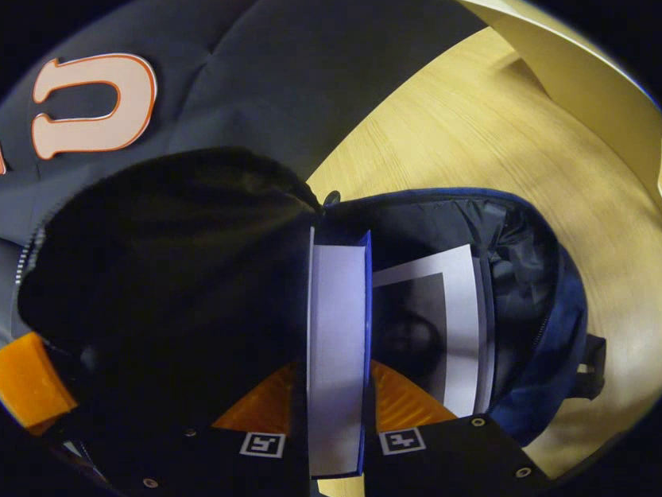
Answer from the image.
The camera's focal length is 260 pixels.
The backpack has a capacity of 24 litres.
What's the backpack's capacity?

The backpack holds 24 litres.

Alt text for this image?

A gripper holds a book over an open dark backpack on a wooden surface.

Figure out whether the spot at pixel (368, 72) or the spot at pixel (357, 320) is nearer the camera.

spot at pixel (357, 320)

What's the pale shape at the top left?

It's a large letter U with an orange outline on dark fabric.

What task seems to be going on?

A book is being put into or taken out of an open backpack.

In terms of depth, which comes first from the camera: the book @ (336, 341) or the spot at pixel (392, 82)?

book @ (336, 341)

Find the distance between the spot at pixel (445, 81) and the camera. Use m.

0.239

